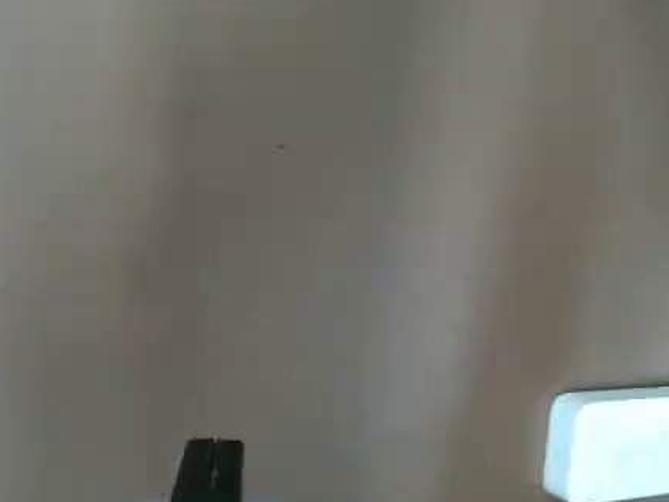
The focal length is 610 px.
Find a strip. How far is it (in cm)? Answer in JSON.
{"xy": [638, 443], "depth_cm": 49.9}
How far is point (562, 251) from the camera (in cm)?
48.6
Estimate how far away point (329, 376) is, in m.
0.426
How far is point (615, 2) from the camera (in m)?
0.474
